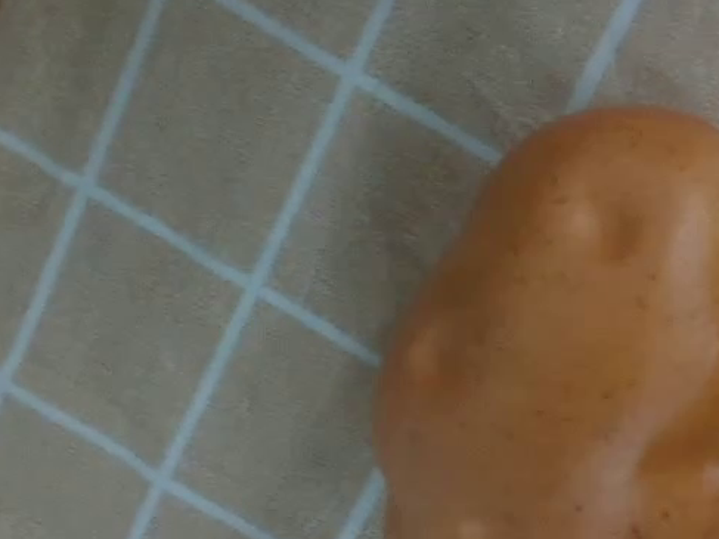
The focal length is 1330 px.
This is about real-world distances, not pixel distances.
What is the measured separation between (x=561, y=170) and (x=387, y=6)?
3.18 inches

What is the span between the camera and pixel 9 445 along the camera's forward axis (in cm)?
31.3

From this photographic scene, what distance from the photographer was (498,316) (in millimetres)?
192

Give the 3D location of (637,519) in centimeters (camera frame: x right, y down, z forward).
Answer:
(4.0, 3.6, 18.8)

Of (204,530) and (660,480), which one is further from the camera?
(204,530)

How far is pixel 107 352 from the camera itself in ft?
0.980

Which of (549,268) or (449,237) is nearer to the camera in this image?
(549,268)

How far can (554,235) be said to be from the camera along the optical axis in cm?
18.9

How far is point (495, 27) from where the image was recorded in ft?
0.834

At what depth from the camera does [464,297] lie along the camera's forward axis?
199mm

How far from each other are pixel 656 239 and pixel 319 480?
0.124 meters

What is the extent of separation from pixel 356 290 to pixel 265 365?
2.8 centimetres

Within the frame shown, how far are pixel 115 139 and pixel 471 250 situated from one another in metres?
0.112

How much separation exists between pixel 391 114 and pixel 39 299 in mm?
93

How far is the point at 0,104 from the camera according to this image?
294mm

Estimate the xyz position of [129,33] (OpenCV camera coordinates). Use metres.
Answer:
(-0.047, -0.048, 0.281)

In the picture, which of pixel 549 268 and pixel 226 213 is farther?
pixel 226 213

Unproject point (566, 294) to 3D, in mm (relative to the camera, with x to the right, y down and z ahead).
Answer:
(29, 4, 187)

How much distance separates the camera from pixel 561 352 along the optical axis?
187 millimetres

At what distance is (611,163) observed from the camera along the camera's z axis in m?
0.191
